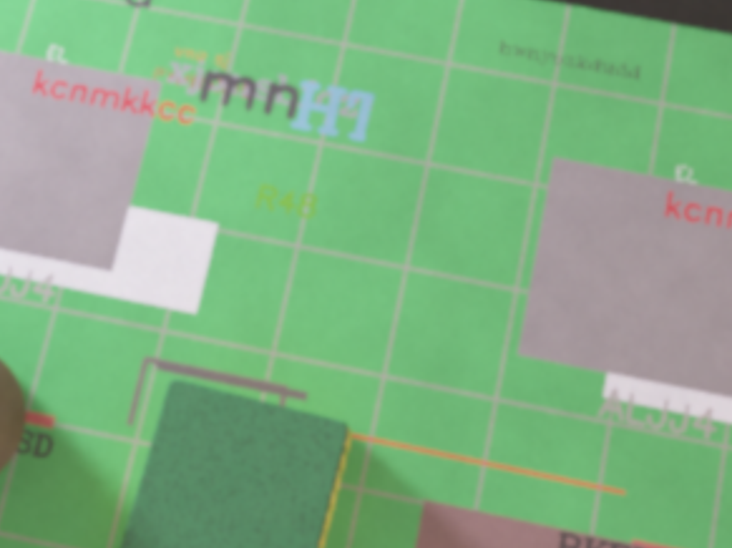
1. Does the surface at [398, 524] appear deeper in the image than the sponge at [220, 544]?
yes
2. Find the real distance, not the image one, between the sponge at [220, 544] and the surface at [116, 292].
4.4 in
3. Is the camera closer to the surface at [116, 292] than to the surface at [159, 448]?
no
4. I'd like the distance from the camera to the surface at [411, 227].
12.2 in
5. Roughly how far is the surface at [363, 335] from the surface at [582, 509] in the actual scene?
4.2 in
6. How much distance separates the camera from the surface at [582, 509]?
11.1 in
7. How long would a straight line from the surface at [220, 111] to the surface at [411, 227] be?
3.6 in
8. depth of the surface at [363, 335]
11.8 in
